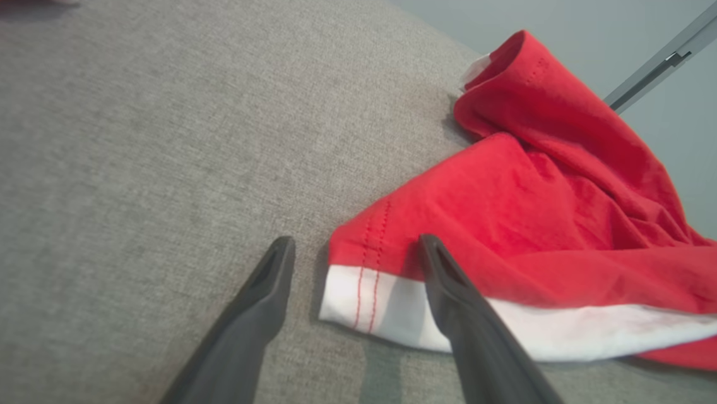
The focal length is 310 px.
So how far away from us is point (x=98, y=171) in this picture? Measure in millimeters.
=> 96 mm
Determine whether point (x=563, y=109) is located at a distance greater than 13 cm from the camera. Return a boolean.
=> True
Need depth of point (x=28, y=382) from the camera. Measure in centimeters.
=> 6.9 cm
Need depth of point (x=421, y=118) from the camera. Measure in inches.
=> 7.2 in
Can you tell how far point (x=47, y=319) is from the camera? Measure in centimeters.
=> 7.6 cm
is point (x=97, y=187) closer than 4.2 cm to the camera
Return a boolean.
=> False
